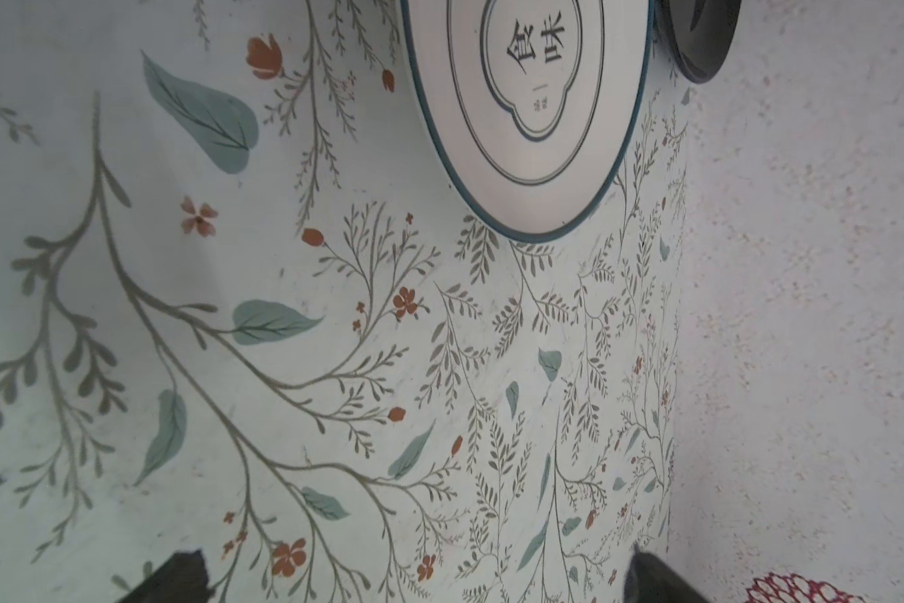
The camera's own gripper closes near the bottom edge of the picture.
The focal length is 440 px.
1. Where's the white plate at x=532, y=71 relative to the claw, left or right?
Pretty sure it's right.
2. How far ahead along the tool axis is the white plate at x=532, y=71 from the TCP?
That'd be 0.177 m.
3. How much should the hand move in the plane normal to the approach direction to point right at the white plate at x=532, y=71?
You'd move 0.060 m to the right and 0.093 m up.
